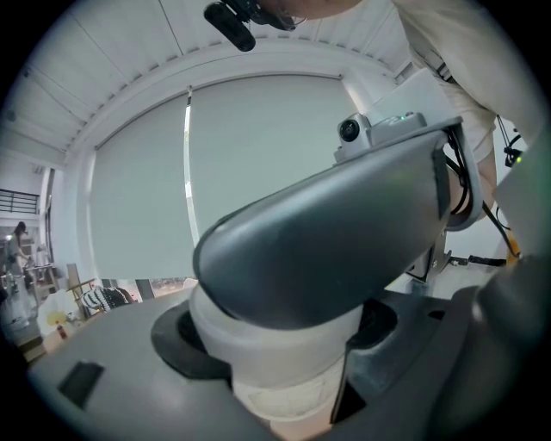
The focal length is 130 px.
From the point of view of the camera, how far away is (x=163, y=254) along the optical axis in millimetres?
867

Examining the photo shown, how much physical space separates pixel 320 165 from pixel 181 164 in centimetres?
117.9

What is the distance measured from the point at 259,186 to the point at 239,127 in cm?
57.3

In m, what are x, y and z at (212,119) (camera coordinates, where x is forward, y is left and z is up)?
(0.941, 0.595, 0.914)

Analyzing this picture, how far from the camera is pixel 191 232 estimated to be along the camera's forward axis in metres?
0.897

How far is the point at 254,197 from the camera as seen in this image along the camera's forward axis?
958mm

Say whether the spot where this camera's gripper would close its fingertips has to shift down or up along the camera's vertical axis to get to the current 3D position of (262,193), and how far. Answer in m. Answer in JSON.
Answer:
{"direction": "up", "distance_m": 0.250}

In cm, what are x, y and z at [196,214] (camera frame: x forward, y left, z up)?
(91.0, 62.2, 4.2)

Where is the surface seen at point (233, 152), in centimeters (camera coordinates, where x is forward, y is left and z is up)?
(95.4, 35.2, 53.8)

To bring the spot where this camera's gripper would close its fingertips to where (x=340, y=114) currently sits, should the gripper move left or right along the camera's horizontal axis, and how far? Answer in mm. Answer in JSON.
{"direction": "right", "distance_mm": 655}

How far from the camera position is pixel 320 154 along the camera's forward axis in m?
1.021

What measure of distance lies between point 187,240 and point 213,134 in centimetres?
91.1

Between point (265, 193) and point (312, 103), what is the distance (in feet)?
3.557

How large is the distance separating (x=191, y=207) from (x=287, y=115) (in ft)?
3.792

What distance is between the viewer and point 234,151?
0.955 m

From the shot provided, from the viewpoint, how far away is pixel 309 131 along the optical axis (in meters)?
1.024

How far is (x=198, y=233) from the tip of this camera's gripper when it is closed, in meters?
1.006

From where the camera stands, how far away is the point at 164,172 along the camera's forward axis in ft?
2.919

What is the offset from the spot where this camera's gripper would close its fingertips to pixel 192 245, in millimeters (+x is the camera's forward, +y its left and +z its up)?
(783, 665, -145)

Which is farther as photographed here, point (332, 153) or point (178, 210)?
point (332, 153)

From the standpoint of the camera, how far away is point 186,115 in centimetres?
91.7

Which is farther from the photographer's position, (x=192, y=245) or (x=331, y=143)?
(x=331, y=143)

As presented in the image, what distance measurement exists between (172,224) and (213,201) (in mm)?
407

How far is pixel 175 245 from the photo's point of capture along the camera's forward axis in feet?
2.888

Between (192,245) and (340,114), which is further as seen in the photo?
(340,114)
